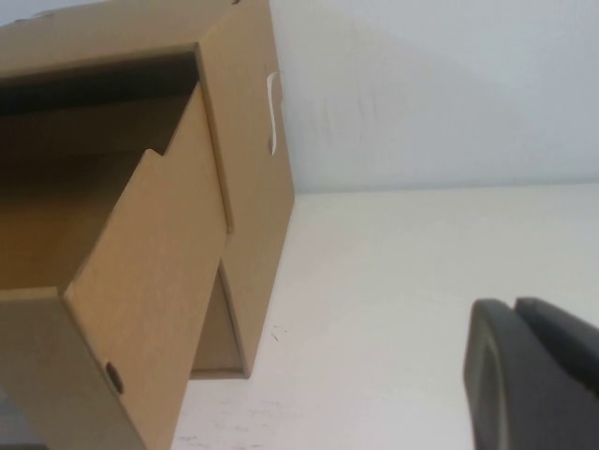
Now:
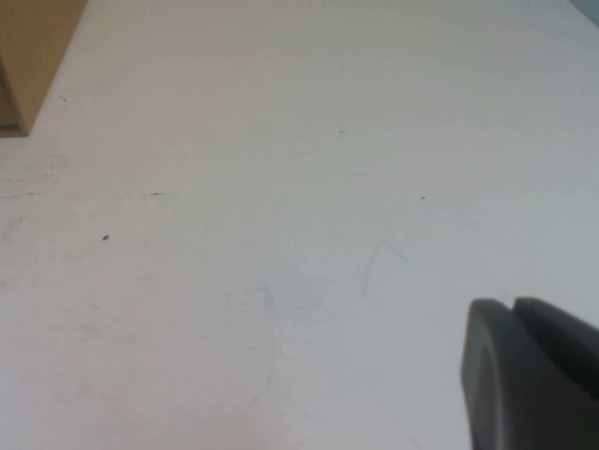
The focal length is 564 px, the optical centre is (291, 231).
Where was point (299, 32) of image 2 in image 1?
[478, 264]
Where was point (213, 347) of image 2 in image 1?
out of view
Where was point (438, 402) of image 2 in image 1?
out of view
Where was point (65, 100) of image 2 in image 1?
[276, 339]
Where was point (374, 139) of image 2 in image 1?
hidden
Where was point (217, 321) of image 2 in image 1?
out of view
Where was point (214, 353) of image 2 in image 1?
out of view
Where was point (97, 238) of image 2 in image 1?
out of view
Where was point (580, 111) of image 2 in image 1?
out of view
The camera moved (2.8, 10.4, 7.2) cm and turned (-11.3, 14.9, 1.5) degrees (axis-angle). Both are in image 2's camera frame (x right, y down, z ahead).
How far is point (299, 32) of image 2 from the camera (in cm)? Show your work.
Same point in image 1: (478, 264)
Lens distortion: small
Corrected for the turn = (478, 264) rotated by (11.3, -14.9, -1.5) degrees = (325, 150)
Shift in y = 150 - 32 = 118 px
Pixels from centre = 150 - 231 = -81 px
Depth = (focal length * move down - pixels from centre * move ahead) / shift = (564 * 10.4 - (-81) * 7.2) / 118 = (5865.6 - (-583.2)) / 118 = 6448.8 / 118 = 54.7 cm
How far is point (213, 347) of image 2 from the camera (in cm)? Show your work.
Same point in image 1: out of view, so can't triangulate
Estimated depth ≈ 27.5 cm
